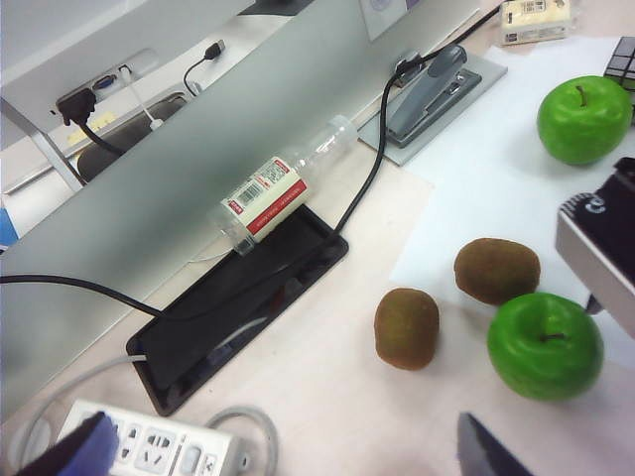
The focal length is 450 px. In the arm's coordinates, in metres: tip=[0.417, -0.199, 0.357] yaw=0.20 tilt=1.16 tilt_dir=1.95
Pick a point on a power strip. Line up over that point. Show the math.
Power strip: at (157, 445)
Where the gripper would land: below the image
Error right in the image ≈ -0.258 m
Error up in the image ≈ 0.056 m
Image right, in the arm's axes = (cos(yaw), sin(yaw)) = (cos(0.20), sin(0.20)) = (0.980, 0.199)
Image up, in the arm's axes = (-sin(yaw), cos(yaw)) = (-0.199, 0.980)
Move = error right · image right + error up · image up = -0.258 · (0.980, 0.199) + 0.056 · (-0.199, 0.980) = (-0.264, 0.004) m
New position = tip + move = (0.417, -0.199) + (-0.264, 0.004) = (0.153, -0.195) m
Length of the move = √((-0.264)² + 0.004²) = 0.264 m
Lined up before moving (within 0.02 m)? 0.264 ≥ 0.02, so no
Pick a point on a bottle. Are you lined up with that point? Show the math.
Bottle: at (281, 185)
Where the gripper would land: below the image
Error right in the image ≈ -0.145 m
Error up in the image ≈ 0.313 m
Image right, in the arm's axes = (cos(yaw), sin(yaw)) = (cos(0.20), sin(0.20)) = (0.980, 0.199)
Image up, in the arm's axes = (-sin(yaw), cos(yaw)) = (-0.199, 0.980)
Move = error right · image right + error up · image up = -0.145 · (0.980, 0.199) + 0.313 · (-0.199, 0.980) = (-0.204, 0.278) m
New position = tip + move = (0.417, -0.199) + (-0.204, 0.278) = (0.213, 0.079) m
Length of the move = √((-0.204)² + 0.278²) = 0.345 m
Lined up (within 0.02 m)? 0.345 ≥ 0.02, so no
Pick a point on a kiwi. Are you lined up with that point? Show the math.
Kiwi: at (497, 270)
Where the gripper would land: below the image
Error right in the image ≈ 0.057 m
Error up in the image ≈ 0.179 m
Image right, in the arm's axes = (cos(yaw), sin(yaw)) = (cos(0.20), sin(0.20)) = (0.980, 0.199)
Image up, in the arm's axes = (-sin(yaw), cos(yaw)) = (-0.199, 0.980)
Move = error right · image right + error up · image up = 0.057 · (0.980, 0.199) + 0.179 · (-0.199, 0.980) = (0.020, 0.187) m
New position = tip + move = (0.417, -0.199) + (0.020, 0.187) = (0.437, -0.012) m
Length of the move = √(0.020² + 0.187²) = 0.188 m
Lined up (within 0.02 m)? 0.188 ≥ 0.02, so no
